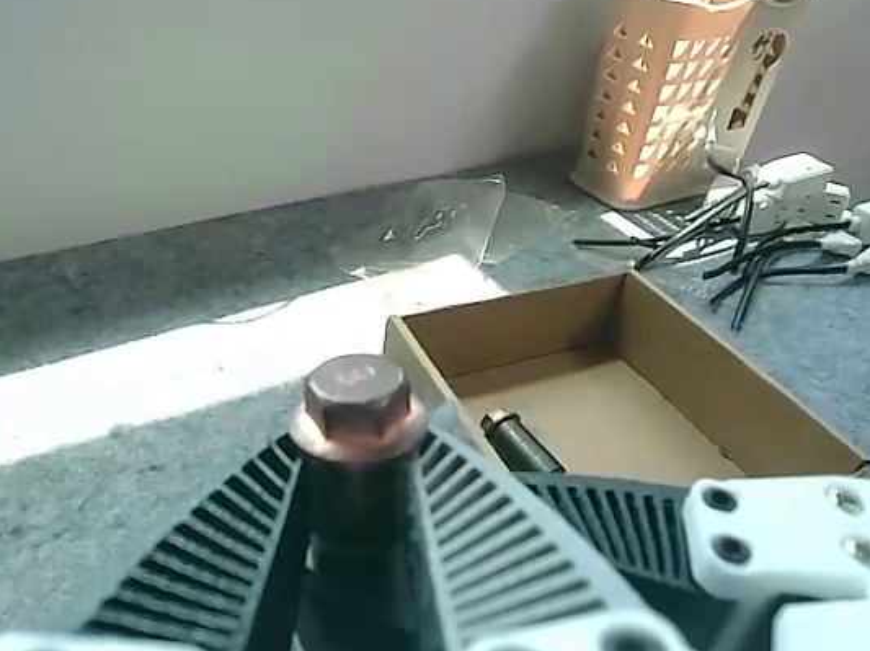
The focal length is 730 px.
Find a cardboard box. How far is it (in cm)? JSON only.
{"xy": [619, 380], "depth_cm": 41.0}
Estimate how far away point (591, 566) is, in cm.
8.5
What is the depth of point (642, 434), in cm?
37.7
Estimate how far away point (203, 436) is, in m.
0.35
